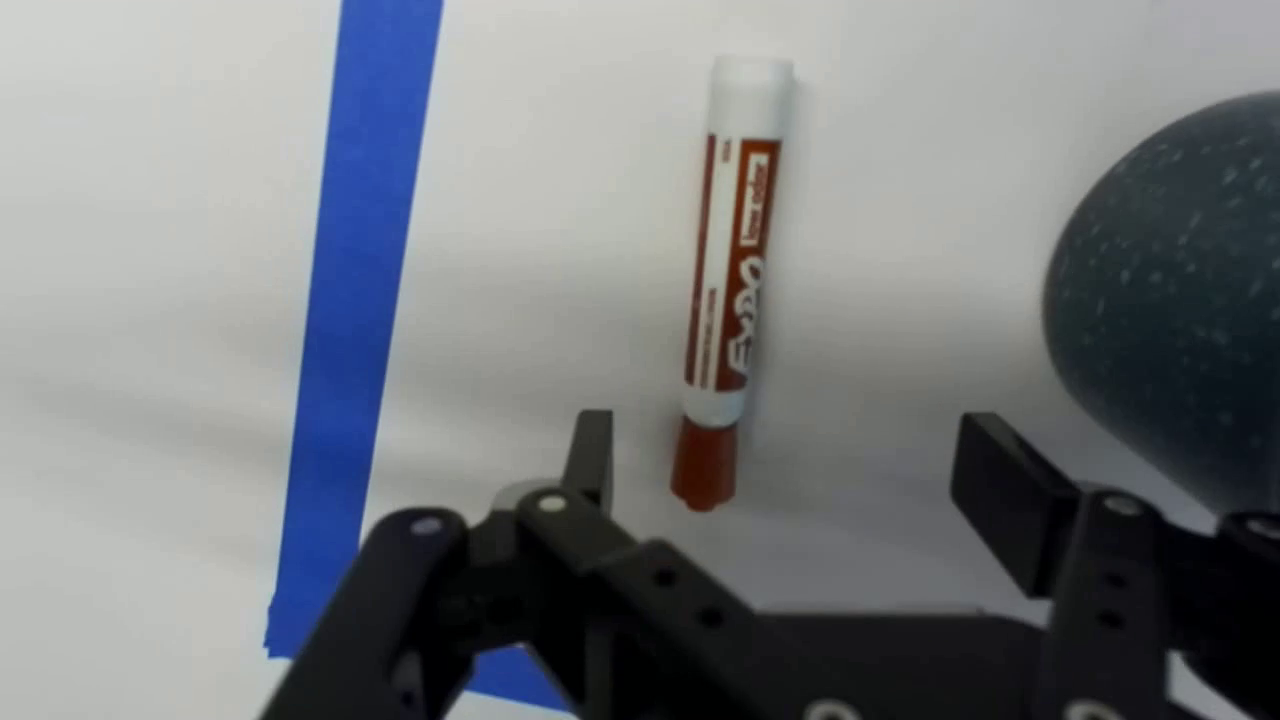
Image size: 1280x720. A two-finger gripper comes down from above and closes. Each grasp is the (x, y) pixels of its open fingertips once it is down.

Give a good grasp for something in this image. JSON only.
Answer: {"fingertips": [[647, 294], [796, 307]]}

